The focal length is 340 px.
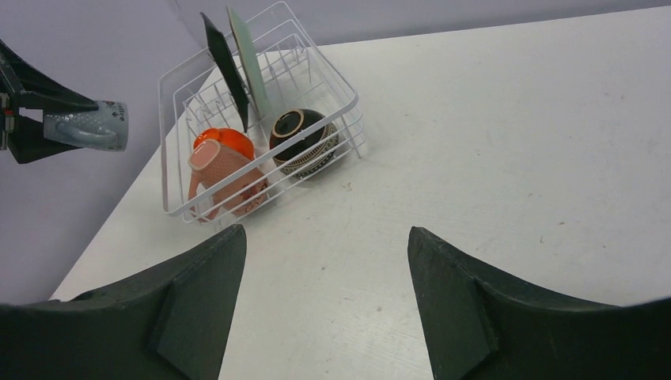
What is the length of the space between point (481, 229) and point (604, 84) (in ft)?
0.85

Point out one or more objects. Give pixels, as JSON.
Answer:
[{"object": "rack", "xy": [349, 96]}]

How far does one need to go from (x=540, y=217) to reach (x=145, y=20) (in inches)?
34.87

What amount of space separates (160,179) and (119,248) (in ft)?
0.52

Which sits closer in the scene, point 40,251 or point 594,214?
point 594,214

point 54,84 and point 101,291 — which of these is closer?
point 101,291

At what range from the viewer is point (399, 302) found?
1.276ft

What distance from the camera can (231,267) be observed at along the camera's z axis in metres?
0.13

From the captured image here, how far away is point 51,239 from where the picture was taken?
2.186 feet

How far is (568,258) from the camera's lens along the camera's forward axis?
0.35m

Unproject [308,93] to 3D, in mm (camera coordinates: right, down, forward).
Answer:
(-47, -188, 677)

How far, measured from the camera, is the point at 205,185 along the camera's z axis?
1.588 feet

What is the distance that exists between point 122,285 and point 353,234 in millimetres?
390

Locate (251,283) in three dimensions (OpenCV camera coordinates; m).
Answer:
(-0.115, 0.133, 0.484)

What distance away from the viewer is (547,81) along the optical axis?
47.5 cm

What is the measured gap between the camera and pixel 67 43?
658 millimetres

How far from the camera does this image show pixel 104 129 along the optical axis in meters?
0.44

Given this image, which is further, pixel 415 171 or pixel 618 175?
pixel 415 171
